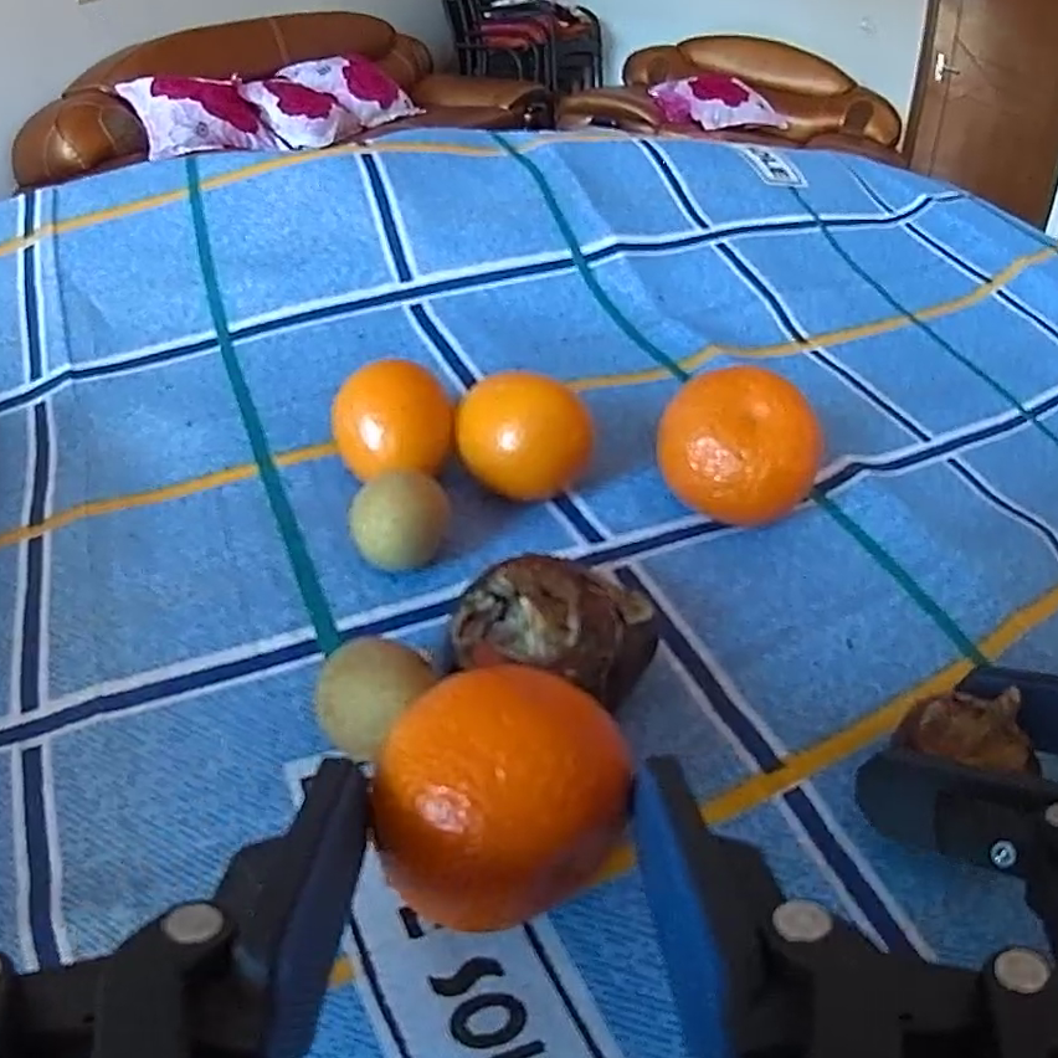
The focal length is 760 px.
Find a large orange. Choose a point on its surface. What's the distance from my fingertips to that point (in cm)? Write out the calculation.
Where the fingertips would meet: at (496, 786), depth ≈ 13.1 cm
Large orange: at (503, 773), depth ≈ 10.6 cm
Forward = object depth − fingertip depth = 10.6 − 13.1 = -2.5 cm
Right of the fingertips ≈ 0.1 cm
Down from the fingertips ≈ -0.8 cm
Distance = √(forward² + right² + down²) = √((-2.5)² + 0.1² + (-0.8)²) = 2.6 cm
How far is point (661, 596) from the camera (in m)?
0.20
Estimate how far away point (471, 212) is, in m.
0.30
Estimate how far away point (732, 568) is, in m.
0.20
